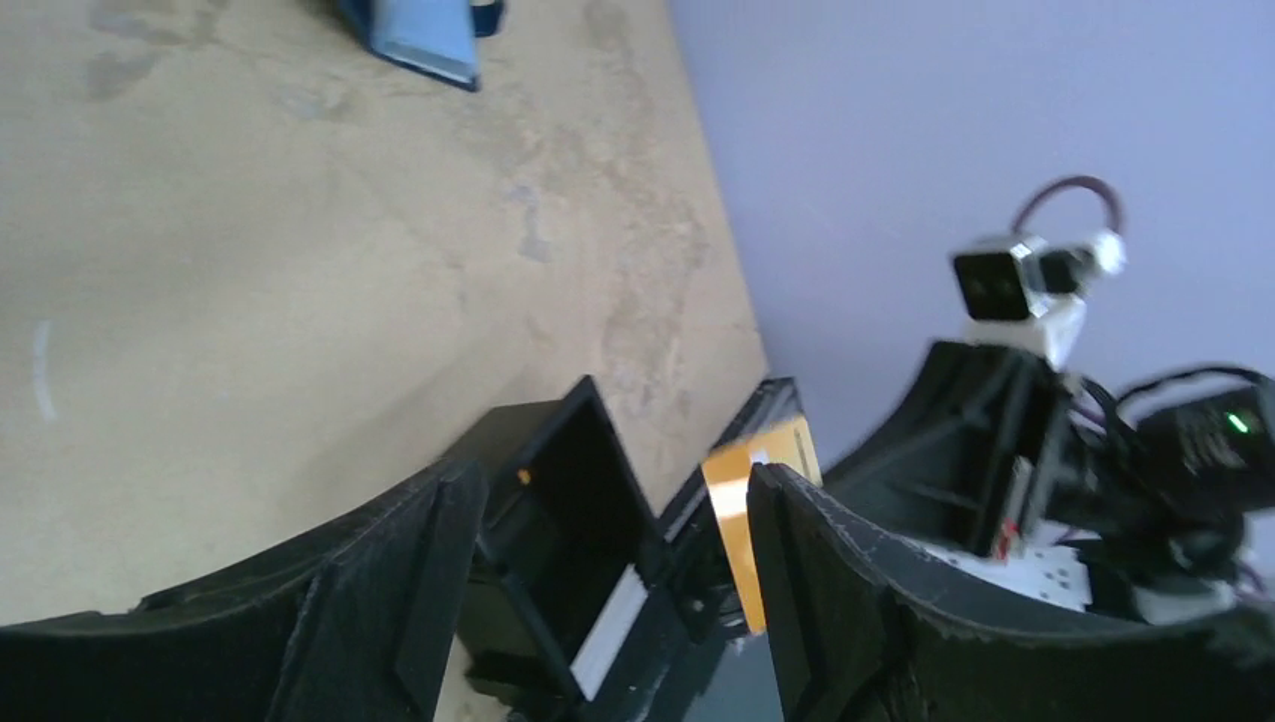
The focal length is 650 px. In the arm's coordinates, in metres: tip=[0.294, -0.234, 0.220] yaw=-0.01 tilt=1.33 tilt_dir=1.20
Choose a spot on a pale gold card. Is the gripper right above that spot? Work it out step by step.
Pale gold card: pixel (781, 444)
Spot straight below the gripper: (196, 508)
Offset right in the image ~ 0.152 m
Offset up in the image ~ 0.032 m
Image right, in the arm's axes = (cos(yaw), sin(yaw)) = (cos(-0.01), sin(-0.01)) = (1.000, -0.010)
Image up, in the arm's axes = (-sin(yaw), cos(yaw)) = (0.010, 1.000)
Move = offset right * image right + offset up * image up = 0.152 * (1.000, -0.010) + 0.032 * (0.010, 1.000) = (0.152, 0.030) m
Target = tip + move = (0.294, -0.234) + (0.152, 0.030) = (0.446, -0.204) m
Length of the move = sqrt(0.152**2 + 0.030**2) = 0.155 m
Lined up (within 0.02 m)? 0.155 >= 0.02, so no
